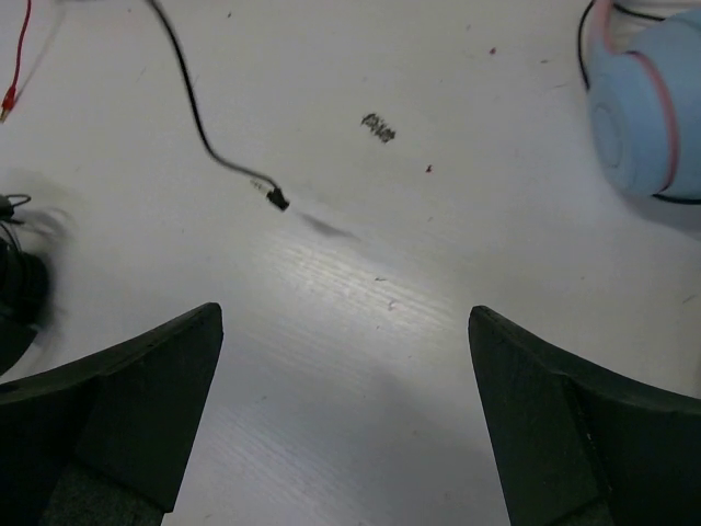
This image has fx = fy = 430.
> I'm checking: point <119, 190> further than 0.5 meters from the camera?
No.
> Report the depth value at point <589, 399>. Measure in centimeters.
Around 7.2 centimeters.
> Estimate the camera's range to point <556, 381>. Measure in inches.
Around 3.3 inches.
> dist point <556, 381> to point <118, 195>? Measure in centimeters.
Around 37.4 centimeters.
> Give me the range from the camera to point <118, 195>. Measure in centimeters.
Around 35.8 centimeters.
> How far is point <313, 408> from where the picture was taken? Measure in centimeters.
Around 26.2 centimeters.
